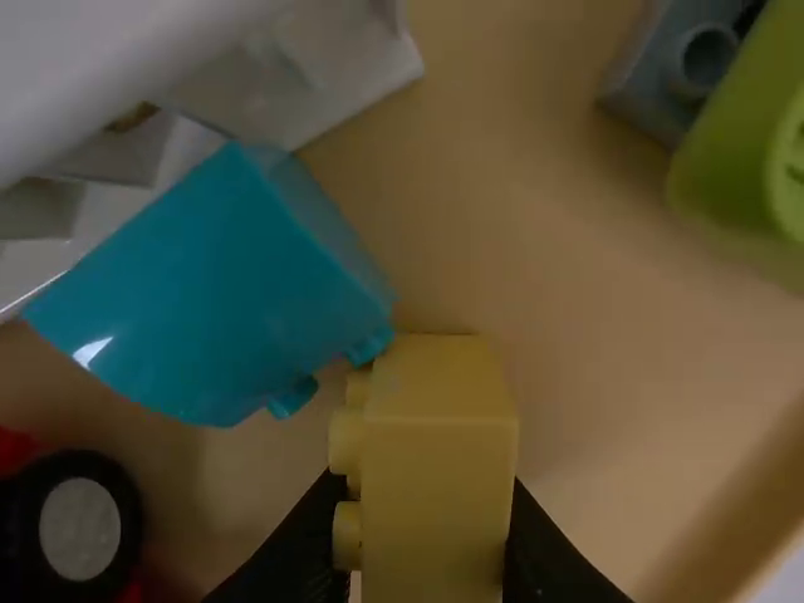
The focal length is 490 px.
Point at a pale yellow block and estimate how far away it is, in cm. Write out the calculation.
Location: (440, 415)
Edges: (359, 469), (514, 469)
Span in the image = 514 - 359 = 155 px
Real span ≈ 1.9 cm
Distance from the camera = focal length * real span / span in the image = 490 * 1.9 / 155 = 6.0 cm
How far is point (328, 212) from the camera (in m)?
0.074
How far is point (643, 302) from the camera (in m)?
0.089
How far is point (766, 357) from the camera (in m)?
0.092
